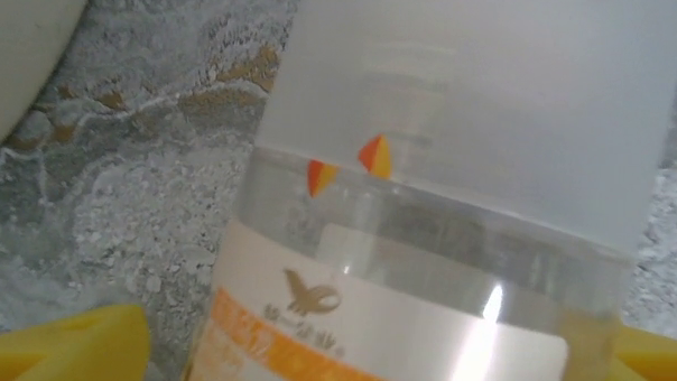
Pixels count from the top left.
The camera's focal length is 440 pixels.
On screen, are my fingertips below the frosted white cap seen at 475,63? Yes.
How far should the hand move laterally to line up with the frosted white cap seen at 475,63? Estimate: 1.6 centimetres to the right.
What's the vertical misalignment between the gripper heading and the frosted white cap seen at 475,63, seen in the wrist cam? 6.1 centimetres up in the tool frame.
